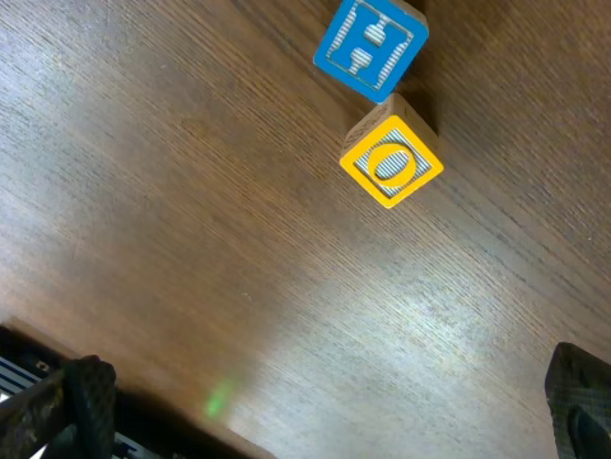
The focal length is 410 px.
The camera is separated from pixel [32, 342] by 35 cm.
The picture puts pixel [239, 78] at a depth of 19 cm.
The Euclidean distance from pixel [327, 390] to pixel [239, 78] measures 23 cm.
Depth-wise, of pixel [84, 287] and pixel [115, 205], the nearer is pixel [115, 205].
